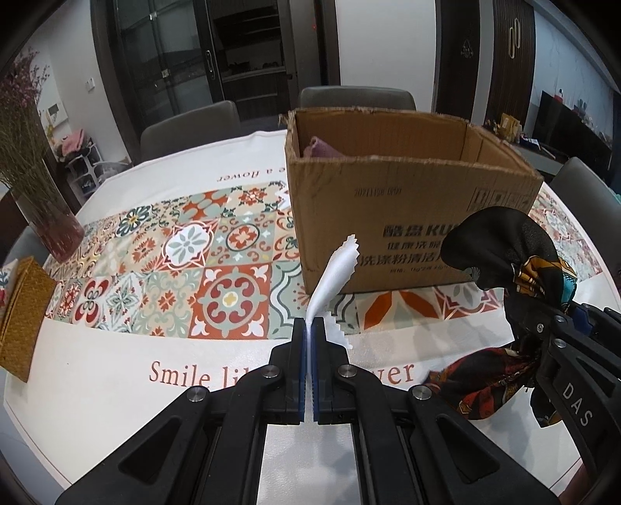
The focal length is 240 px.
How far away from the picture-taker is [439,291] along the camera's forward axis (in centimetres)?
24.6

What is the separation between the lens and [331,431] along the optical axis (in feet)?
0.553

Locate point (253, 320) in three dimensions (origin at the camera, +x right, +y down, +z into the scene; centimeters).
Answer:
(-5.8, 5.9, 24.6)

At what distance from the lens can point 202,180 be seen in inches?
18.12

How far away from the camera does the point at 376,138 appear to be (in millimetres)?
254

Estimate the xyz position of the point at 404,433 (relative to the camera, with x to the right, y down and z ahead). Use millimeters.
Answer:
(28, 49, 53)

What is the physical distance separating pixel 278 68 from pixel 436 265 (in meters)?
3.363

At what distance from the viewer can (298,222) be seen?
0.574 ft

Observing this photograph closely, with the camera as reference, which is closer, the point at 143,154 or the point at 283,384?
the point at 283,384

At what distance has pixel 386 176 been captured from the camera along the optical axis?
0.465 feet

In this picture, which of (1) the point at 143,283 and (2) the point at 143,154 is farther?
(2) the point at 143,154

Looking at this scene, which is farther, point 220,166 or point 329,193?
point 220,166

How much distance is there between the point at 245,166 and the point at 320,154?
289 mm

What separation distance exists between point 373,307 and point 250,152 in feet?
1.552

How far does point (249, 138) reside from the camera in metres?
0.594

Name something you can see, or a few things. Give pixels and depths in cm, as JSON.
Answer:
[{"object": "white cloth", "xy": [330, 280], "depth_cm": 13.8}]

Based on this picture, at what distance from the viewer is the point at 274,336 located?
23.2 centimetres

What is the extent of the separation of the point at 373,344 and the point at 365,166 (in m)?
0.163
